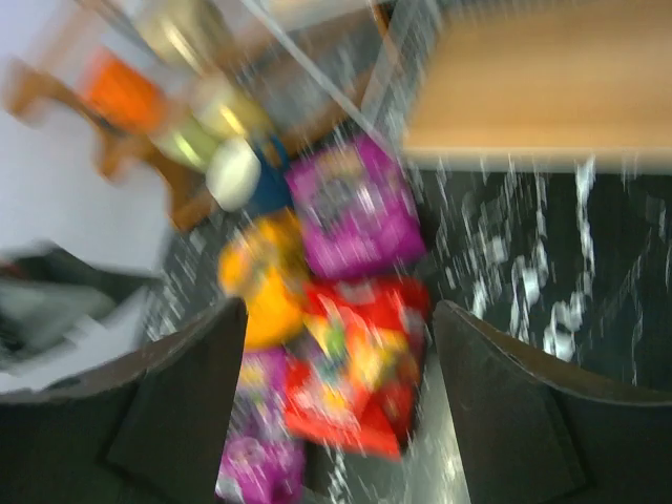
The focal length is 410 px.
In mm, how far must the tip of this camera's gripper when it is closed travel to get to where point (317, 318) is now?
318

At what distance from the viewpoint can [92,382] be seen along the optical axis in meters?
0.075

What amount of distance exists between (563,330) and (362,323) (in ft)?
0.592

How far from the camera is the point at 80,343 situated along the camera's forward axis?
2.441ft

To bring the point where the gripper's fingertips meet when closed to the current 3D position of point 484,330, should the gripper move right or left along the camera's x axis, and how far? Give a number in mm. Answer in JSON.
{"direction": "right", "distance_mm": 40}

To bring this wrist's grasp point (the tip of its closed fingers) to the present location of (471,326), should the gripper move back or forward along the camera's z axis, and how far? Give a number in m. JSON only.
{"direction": "back", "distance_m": 0.037}

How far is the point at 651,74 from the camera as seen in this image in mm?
371

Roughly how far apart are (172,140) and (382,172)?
35.7 cm

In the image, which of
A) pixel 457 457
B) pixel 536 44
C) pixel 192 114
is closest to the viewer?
pixel 457 457

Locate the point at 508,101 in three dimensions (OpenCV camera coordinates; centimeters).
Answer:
(18.5, -17.0, 44.8)

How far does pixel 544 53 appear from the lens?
0.440 metres

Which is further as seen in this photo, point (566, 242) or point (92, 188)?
point (92, 188)

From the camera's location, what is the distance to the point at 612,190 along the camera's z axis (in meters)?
0.372

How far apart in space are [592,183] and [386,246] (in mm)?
204

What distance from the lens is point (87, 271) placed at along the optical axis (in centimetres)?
40.8

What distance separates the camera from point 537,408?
0.232 feet

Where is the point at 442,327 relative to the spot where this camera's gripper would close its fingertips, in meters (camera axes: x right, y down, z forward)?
(0.036, 0.004, -0.012)

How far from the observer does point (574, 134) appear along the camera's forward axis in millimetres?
395

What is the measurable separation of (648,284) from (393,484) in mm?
296

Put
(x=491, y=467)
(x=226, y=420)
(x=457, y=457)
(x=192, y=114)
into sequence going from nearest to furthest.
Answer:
(x=491, y=467)
(x=226, y=420)
(x=457, y=457)
(x=192, y=114)

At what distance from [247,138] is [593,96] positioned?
434 mm

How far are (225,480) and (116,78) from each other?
0.549 meters

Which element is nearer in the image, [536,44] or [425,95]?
[536,44]

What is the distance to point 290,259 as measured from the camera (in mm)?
519

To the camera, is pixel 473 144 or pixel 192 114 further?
pixel 192 114

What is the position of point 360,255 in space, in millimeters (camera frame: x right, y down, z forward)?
(22, -1, 447)

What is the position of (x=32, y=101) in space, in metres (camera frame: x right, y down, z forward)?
(-0.445, -0.224, 0.586)
